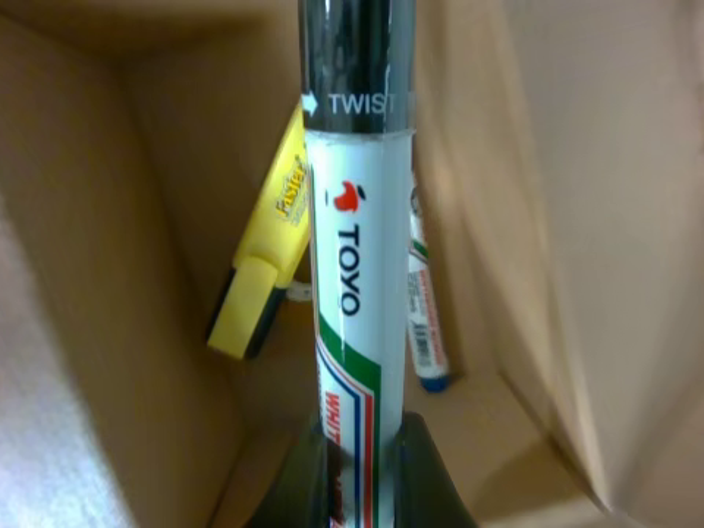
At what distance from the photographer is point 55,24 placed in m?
0.166

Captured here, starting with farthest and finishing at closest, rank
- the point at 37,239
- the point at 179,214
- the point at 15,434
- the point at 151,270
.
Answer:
the point at 15,434 > the point at 179,214 > the point at 151,270 > the point at 37,239

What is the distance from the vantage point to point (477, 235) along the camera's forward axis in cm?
22.3

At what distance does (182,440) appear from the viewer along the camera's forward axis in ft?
0.615

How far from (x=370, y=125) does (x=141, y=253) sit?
0.158 meters

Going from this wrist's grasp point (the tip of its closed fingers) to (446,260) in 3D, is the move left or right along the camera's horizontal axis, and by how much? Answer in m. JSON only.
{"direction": "right", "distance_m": 0.043}

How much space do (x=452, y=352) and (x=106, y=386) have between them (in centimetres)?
15.2

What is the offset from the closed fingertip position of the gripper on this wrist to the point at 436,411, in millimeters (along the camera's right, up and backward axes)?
(38, -36, -133)

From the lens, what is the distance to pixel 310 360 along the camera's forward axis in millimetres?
236

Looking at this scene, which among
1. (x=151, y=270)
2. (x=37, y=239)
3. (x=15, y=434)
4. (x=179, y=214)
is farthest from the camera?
(x=15, y=434)

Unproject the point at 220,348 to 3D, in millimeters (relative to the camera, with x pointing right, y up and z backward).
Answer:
(-55, -35, -202)

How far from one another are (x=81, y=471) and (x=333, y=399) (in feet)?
0.776

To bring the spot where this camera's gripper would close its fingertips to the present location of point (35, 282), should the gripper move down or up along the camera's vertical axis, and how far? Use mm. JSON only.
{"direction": "up", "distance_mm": 29}

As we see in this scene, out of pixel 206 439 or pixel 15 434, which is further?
pixel 15 434

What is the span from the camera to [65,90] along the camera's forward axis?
0.171m

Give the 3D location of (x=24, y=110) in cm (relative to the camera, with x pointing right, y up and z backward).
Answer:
(-10.0, 4.7, -14.6)

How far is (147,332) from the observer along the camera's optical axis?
184mm

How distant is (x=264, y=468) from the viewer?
8.44 inches

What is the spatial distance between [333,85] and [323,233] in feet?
0.068

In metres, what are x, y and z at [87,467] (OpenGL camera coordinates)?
(-0.138, -0.106, -0.251)

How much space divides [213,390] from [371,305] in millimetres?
173

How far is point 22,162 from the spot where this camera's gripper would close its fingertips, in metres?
0.126

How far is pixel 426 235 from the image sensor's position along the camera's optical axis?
8.84 inches

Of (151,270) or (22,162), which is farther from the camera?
(151,270)

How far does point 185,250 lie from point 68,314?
8.7cm

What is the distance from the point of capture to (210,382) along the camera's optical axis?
0.223 meters

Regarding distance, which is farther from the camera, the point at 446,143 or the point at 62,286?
the point at 446,143
